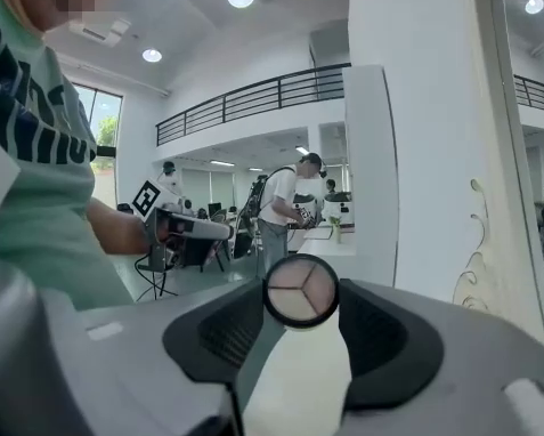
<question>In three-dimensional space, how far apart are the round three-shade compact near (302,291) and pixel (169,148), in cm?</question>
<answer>589.6 cm</answer>
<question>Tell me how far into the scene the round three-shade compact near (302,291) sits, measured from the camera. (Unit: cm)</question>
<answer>10.9 cm</answer>
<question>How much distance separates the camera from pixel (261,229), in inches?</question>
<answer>60.0 in</answer>
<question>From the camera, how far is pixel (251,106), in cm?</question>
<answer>334.9 cm</answer>
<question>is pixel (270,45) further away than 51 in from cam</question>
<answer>Yes</answer>
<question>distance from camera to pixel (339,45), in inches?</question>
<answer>100.7 in</answer>
